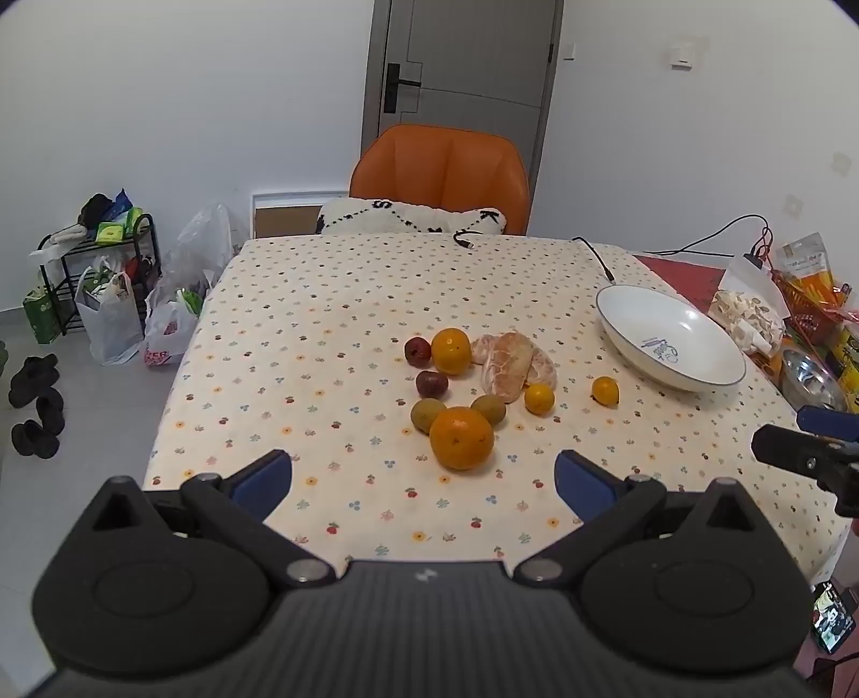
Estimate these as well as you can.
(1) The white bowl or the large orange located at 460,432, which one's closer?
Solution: the large orange
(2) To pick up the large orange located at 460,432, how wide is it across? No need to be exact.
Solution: 0.04 metres
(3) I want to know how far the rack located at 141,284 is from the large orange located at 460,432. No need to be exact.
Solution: 1.81 metres
